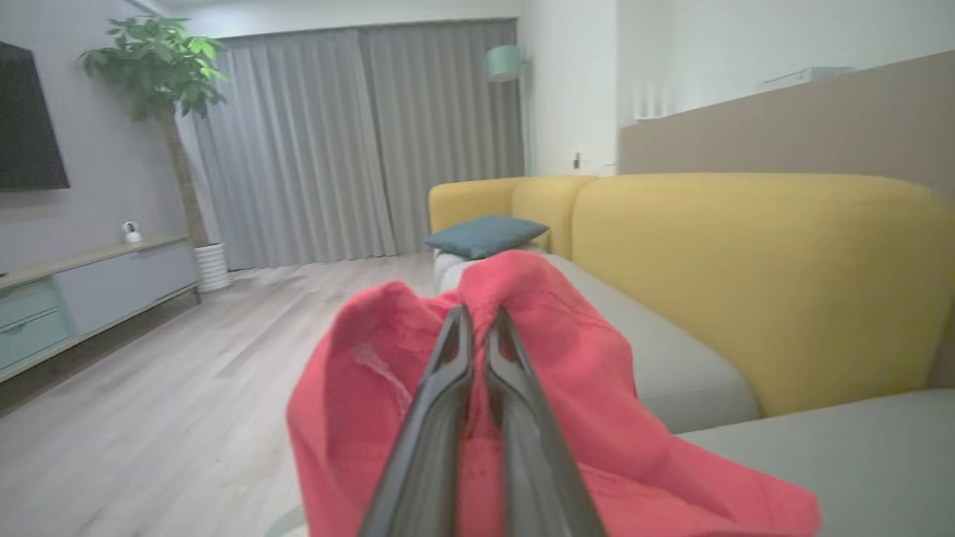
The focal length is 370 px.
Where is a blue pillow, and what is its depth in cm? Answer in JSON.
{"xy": [486, 236], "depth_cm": 172.0}
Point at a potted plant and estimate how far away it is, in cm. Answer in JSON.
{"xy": [154, 64], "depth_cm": 230.9}
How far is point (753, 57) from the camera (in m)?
1.262
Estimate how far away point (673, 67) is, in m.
1.694
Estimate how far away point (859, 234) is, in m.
0.535
